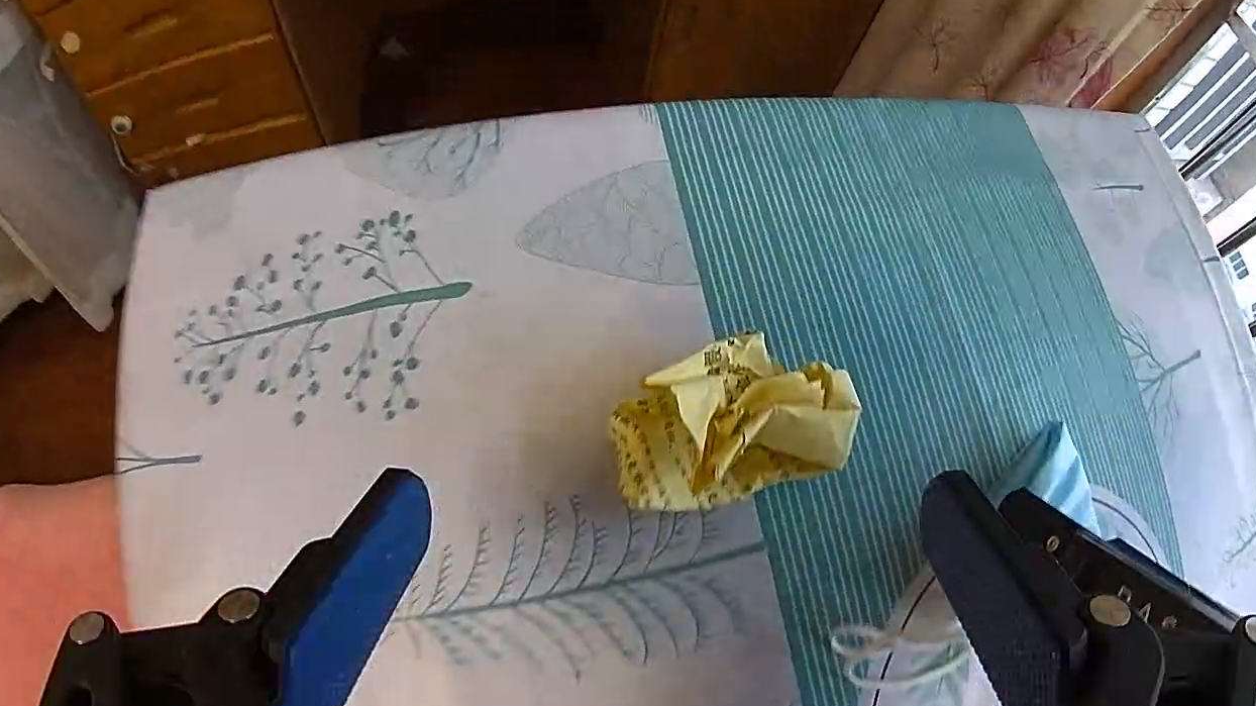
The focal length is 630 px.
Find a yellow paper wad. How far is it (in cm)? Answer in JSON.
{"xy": [723, 422], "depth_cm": 17.0}
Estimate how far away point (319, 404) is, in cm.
19.6
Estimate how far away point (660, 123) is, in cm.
26.6
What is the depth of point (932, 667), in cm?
19.1
